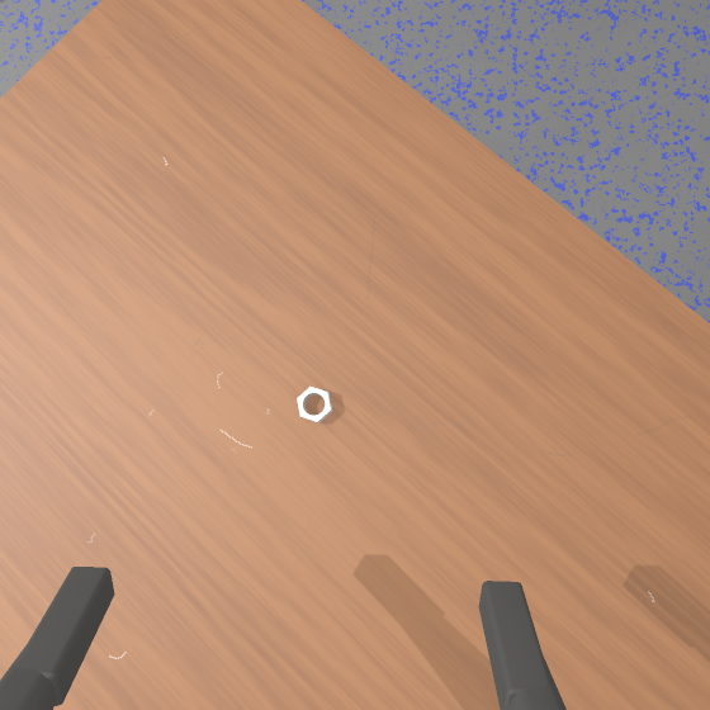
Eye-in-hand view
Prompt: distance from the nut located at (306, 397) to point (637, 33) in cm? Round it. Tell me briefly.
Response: 16 cm

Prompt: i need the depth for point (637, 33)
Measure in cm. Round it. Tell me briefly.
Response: I'd say 21 cm.

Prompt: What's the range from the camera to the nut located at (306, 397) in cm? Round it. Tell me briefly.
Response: Maybe 19 cm.

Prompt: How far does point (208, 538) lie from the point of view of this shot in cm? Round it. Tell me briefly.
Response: 19 cm, roughly.

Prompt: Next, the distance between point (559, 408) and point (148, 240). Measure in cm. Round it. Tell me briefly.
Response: Estimated: 14 cm.

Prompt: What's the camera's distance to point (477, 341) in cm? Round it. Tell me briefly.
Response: 19 cm or so.

